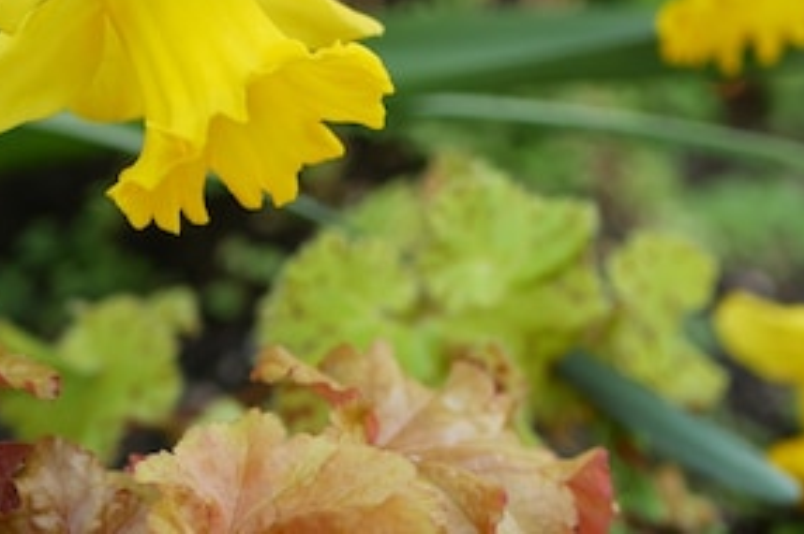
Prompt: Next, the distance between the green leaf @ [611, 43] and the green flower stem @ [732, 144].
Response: 2.7 centimetres

